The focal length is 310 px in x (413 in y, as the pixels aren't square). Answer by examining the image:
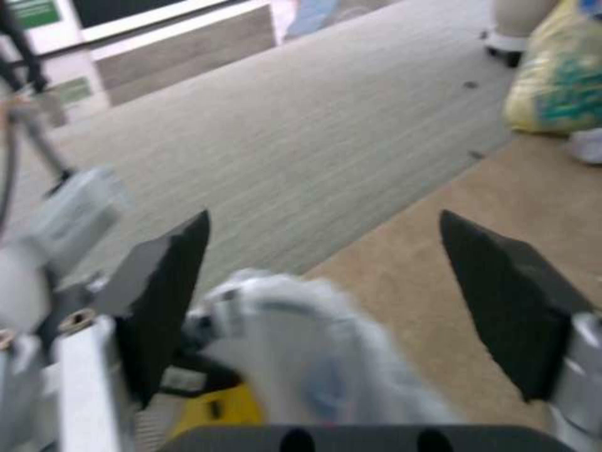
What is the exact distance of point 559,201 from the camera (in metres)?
0.698

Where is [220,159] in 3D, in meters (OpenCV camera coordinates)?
(-0.335, -0.210, 1.263)

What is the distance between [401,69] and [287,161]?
2.703 ft

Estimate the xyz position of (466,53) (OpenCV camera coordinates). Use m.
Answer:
(0.843, -0.660, 1.517)

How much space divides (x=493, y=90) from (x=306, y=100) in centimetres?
80.9

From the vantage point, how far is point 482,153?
90.9 cm

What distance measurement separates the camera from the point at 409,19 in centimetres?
222.2

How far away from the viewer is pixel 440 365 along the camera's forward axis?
507mm

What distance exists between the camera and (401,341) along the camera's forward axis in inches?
21.66

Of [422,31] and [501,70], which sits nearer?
[501,70]

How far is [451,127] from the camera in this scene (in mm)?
1045

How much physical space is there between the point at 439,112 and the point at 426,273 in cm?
69.6

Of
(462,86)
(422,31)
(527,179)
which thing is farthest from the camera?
(422,31)

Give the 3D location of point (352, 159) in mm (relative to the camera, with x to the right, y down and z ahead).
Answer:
(178, -172, 1043)

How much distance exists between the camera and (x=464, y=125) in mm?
1038

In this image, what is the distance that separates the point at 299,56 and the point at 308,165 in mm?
1300

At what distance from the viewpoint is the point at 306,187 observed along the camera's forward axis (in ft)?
3.222

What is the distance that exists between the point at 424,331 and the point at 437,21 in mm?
2028

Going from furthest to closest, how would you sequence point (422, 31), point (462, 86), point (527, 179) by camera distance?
point (422, 31) > point (462, 86) > point (527, 179)

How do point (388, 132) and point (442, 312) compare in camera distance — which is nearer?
point (442, 312)

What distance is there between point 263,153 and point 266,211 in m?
0.337

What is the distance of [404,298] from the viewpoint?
0.613 metres
